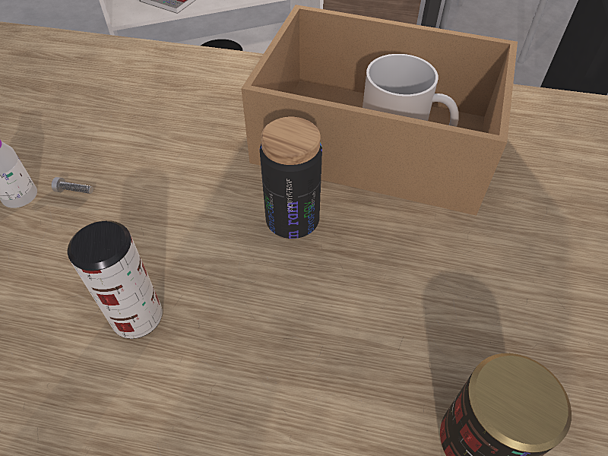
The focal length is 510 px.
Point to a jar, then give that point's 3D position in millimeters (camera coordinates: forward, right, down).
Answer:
(291,176), at (514, -13, -52)

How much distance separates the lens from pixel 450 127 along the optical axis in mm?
547

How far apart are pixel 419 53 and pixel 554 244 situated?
0.308m

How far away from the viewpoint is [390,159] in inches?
23.62

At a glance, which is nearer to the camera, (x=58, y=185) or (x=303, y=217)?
(x=303, y=217)

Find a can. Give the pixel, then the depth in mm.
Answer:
(507,410), 368 mm

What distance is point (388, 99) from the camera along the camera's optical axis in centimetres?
59.4

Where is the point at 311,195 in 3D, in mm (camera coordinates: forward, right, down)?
(550, 9, -35)

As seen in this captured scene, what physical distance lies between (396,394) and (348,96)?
454 mm

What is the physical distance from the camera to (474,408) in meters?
0.372

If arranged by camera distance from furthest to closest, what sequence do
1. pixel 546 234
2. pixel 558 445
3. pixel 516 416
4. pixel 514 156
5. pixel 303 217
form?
pixel 514 156
pixel 546 234
pixel 303 217
pixel 558 445
pixel 516 416

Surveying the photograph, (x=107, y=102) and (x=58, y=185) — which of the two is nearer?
(x=58, y=185)

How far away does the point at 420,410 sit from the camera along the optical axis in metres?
0.478

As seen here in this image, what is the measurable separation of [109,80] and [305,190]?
0.445 metres

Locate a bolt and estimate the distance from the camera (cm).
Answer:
[62,185], 63.9 cm

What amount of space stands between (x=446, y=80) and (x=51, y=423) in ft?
2.072

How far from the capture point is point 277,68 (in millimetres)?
673

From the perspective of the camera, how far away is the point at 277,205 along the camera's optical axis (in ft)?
1.820

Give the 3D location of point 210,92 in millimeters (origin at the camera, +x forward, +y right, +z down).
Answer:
(778, -144, -208)

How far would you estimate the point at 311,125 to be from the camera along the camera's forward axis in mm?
522
